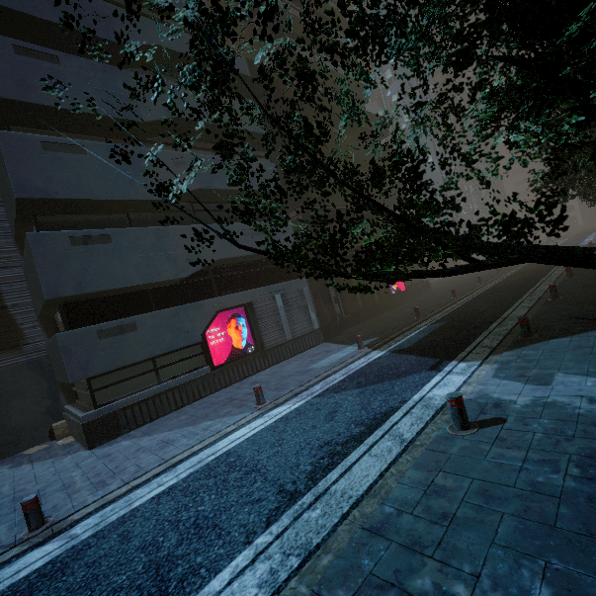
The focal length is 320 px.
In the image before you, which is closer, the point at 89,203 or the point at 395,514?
the point at 395,514

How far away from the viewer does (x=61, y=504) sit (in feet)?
20.4

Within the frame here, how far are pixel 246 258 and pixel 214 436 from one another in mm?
8896

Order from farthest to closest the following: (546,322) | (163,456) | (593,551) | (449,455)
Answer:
(546,322)
(163,456)
(449,455)
(593,551)

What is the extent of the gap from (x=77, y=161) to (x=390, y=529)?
12712 millimetres

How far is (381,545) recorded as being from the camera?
3219mm

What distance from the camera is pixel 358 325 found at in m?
18.8

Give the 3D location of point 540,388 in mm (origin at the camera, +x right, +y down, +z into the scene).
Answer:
(4238, 1595, 5451)

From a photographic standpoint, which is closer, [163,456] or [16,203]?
[163,456]

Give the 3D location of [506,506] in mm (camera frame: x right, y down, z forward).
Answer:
(2182, 2183, 3249)

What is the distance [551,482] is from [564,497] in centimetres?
24

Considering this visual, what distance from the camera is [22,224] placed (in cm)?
1090

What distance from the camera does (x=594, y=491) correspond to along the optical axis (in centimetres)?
313

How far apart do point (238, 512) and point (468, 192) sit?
5426 cm

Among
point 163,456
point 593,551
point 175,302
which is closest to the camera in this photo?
point 593,551

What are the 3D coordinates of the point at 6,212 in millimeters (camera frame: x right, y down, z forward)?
(-10894, -3167, 12029)

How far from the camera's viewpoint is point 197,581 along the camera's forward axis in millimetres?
3486

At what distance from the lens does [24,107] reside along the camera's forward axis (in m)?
9.90

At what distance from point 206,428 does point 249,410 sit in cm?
119

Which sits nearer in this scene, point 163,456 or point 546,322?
point 163,456

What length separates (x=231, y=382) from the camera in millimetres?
12447

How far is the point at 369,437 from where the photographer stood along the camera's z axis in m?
5.55

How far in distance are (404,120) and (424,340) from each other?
39.1m
